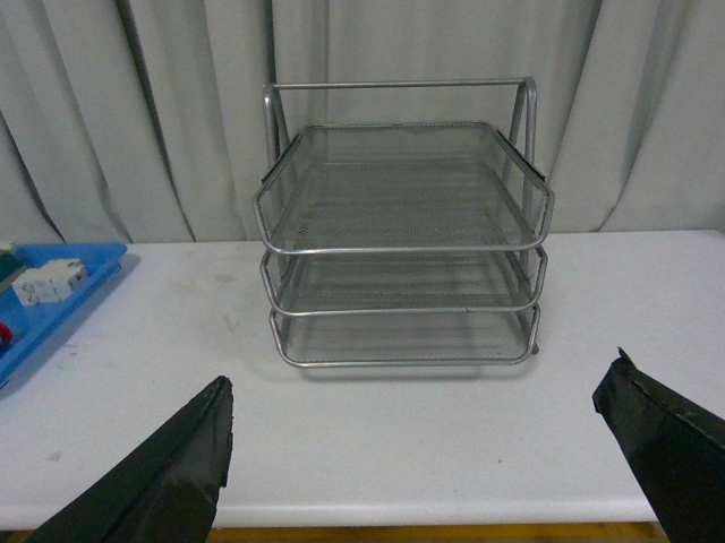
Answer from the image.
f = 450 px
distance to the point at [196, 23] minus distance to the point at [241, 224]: -0.15 metres
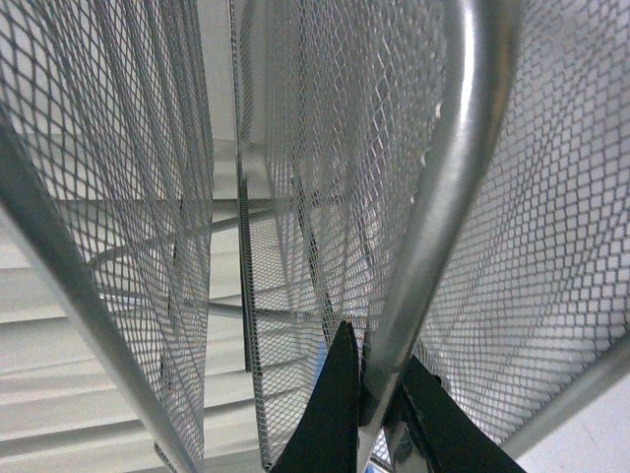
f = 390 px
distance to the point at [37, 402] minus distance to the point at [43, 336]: 0.09 metres
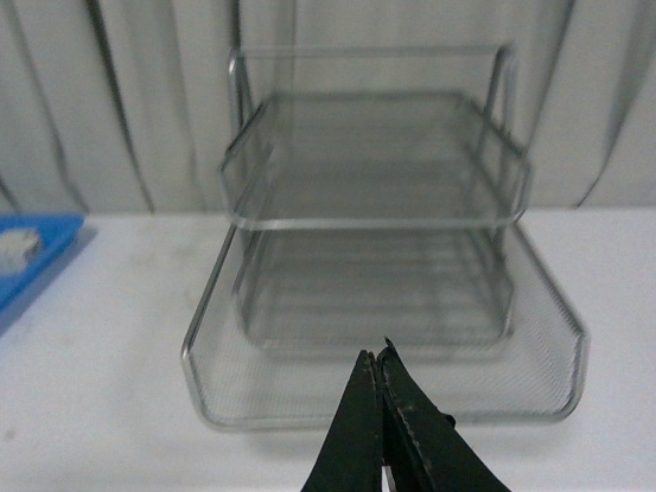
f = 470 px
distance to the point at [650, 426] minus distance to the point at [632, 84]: -0.22 metres
